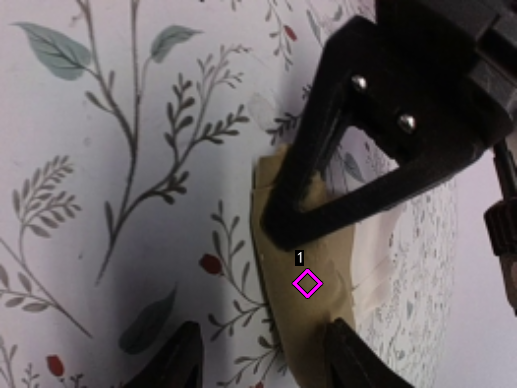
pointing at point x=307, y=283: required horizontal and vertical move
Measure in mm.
right: 17 and up: 12

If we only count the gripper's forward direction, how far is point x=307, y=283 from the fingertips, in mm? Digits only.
15

